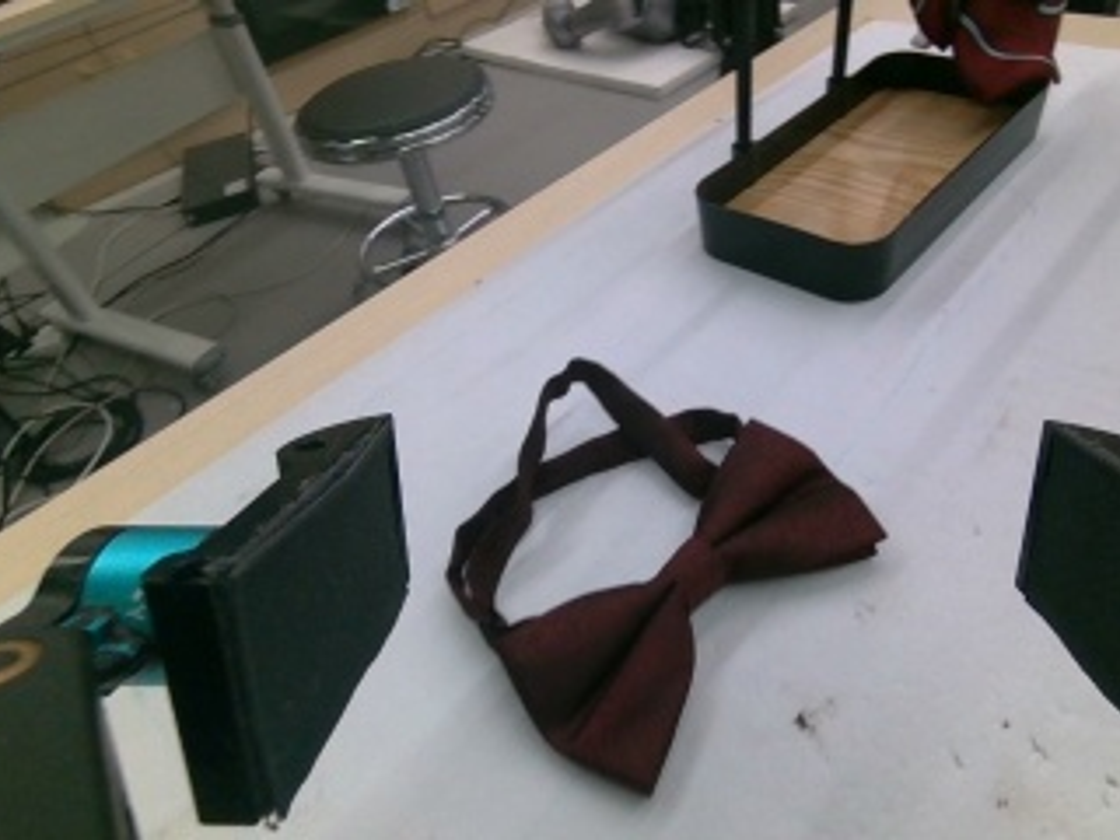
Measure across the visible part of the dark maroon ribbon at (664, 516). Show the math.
Physical span ≈ 11.3 cm
Opposite edges: (513, 680), (753, 420)
Span in the image = √((753 − 513)² + (680 − 420)²) = 354 px
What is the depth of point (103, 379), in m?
1.471
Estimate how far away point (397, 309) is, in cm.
41.1
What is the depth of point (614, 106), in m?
2.099
